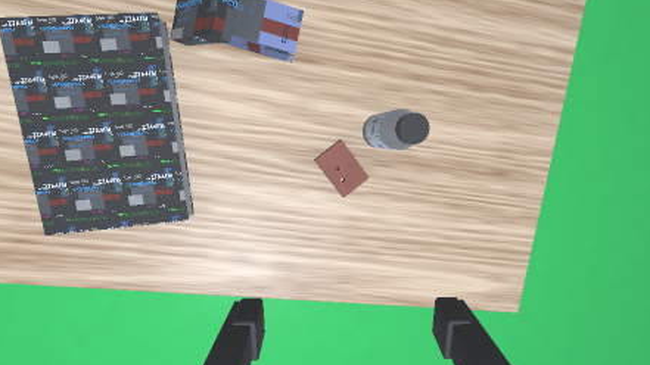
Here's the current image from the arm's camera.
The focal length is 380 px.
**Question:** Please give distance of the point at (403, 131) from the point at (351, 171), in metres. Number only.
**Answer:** 0.12

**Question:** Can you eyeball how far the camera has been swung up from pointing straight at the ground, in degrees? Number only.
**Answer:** 11

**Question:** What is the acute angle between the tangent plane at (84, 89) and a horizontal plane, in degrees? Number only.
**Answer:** 0

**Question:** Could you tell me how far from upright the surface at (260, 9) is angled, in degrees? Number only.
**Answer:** 90

